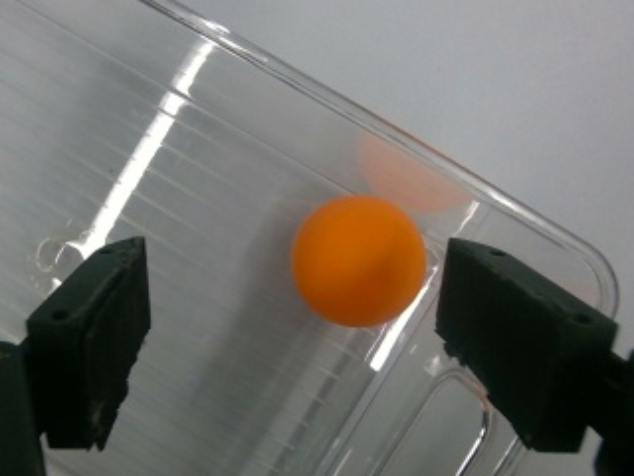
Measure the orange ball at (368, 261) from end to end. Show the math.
Actual size ≈ 4.0 cm
Opposite edges: (292, 261), (426, 261)
Apparent size = 426 − 292 = 134 px
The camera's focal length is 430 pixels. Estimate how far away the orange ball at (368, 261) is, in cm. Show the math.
Distance = focal length × actual size ÷ apparent size = 430 × 4.0 ÷ 134 = 12.8 cm
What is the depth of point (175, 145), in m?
0.165
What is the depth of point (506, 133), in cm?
15.8
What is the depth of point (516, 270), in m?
0.084
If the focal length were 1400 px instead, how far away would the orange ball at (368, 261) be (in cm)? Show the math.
Distance = focal length × actual size ÷ apparent size = 1400 × 4.0 ÷ 134 = 41.8 cm
